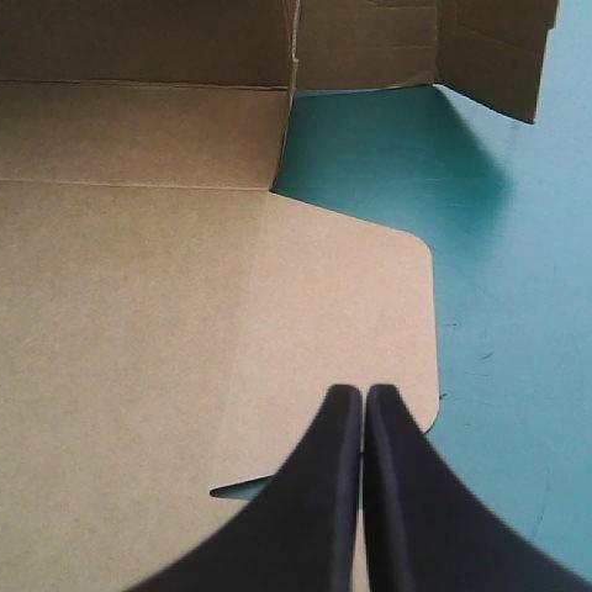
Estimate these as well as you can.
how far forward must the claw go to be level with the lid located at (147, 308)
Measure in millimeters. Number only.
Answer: 179
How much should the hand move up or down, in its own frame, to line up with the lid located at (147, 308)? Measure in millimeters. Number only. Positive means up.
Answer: -56
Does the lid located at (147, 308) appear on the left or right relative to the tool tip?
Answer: left
